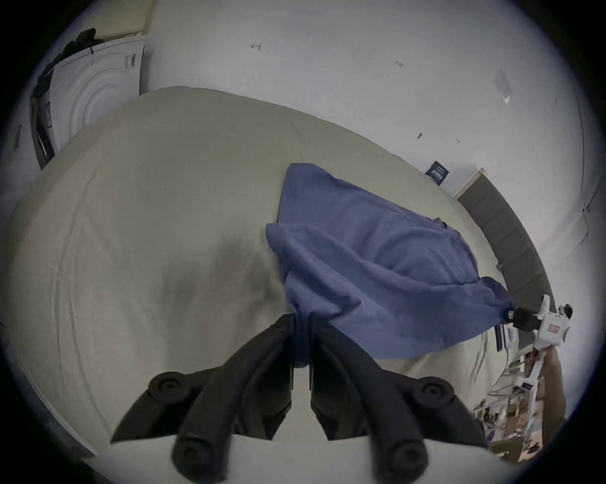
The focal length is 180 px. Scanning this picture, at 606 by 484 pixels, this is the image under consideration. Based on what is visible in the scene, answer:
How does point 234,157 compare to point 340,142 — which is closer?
point 234,157

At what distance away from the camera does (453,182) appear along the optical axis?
38.39 inches

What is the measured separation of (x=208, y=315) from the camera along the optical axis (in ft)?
0.489

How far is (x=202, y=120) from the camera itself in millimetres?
350

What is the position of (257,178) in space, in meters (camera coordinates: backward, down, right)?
(-0.279, -0.107, -0.076)

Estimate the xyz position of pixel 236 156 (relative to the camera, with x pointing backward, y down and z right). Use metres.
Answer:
(-0.297, -0.162, -0.126)

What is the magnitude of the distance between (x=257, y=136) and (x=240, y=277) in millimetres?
355

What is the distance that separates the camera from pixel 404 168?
72.6 cm

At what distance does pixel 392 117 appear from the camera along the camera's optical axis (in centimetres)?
72.1

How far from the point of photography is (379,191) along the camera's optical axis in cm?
42.7

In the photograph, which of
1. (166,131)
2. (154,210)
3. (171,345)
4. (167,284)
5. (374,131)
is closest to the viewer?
(171,345)

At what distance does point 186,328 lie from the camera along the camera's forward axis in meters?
0.134

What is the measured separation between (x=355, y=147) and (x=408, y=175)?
28.7 cm

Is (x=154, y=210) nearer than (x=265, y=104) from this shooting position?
Yes

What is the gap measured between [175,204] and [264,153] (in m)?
0.210

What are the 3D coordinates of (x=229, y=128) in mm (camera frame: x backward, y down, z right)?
(-358, -281, -182)

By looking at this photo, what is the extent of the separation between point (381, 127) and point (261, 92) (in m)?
0.648

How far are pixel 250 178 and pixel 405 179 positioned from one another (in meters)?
0.613

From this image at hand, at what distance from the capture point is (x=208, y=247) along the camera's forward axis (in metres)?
0.186

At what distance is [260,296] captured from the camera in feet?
0.590

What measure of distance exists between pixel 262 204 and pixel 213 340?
0.188m

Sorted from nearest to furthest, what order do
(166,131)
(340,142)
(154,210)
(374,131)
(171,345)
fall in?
1. (171,345)
2. (154,210)
3. (166,131)
4. (340,142)
5. (374,131)

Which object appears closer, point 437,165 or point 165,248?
point 165,248
